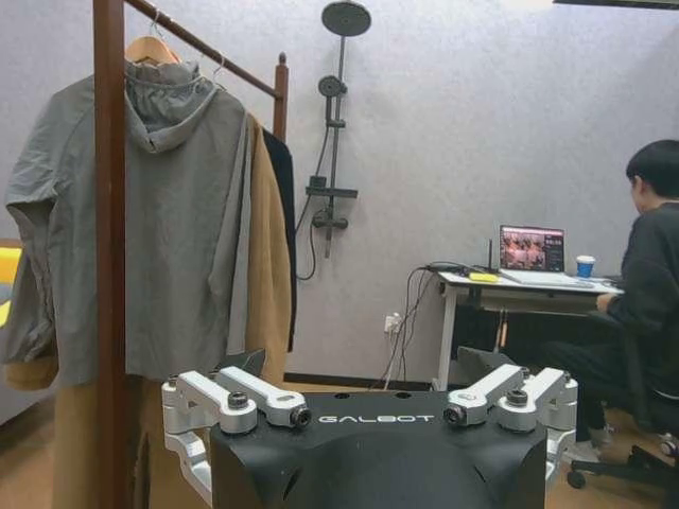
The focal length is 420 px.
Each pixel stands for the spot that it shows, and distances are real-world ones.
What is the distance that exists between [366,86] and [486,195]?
2.934 ft

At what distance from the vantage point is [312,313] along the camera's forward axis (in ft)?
7.938

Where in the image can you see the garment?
[289,211]

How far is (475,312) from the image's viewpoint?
2.129 metres

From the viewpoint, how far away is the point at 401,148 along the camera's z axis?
2307 mm

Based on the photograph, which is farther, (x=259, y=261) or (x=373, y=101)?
(x=373, y=101)

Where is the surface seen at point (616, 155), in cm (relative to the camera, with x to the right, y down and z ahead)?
(152.5, -58.1, 229.2)

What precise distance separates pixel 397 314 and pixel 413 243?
41.9 cm

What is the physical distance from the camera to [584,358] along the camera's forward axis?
5.166 ft

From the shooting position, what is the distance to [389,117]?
2.289 m

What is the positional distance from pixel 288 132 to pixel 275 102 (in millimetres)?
835

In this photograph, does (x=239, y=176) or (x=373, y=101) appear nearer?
(x=239, y=176)

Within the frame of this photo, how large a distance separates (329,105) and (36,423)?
2.043m

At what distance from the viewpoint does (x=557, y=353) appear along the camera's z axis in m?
1.646

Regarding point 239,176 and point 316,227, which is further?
point 316,227

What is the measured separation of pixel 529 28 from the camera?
2.221m

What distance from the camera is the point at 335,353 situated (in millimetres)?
2445

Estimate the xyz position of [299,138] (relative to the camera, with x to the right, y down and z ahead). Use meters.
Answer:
(-0.229, -0.674, 2.309)
